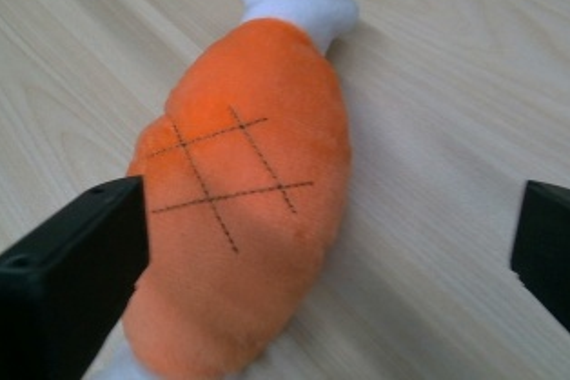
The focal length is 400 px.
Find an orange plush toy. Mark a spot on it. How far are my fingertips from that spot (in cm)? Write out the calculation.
Where the fingertips would meet: pixel (320, 192), depth: about 11.2 cm
Orange plush toy: pixel (240, 160), depth: about 12.2 cm
Forward = object depth - fingertip depth = 12.2 - 11.2 = 1.0 cm
Right of the fingertips: about -2.4 cm
Down from the fingertips: about -0.9 cm
Distance = sqrt(forward^2 + right^2 + down^2) = sqrt(1.0^2 + (-2.4)^2 + (-0.9)^2) = 2.8 cm
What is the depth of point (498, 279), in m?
0.14
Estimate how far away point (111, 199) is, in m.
0.08
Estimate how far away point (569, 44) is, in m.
0.17
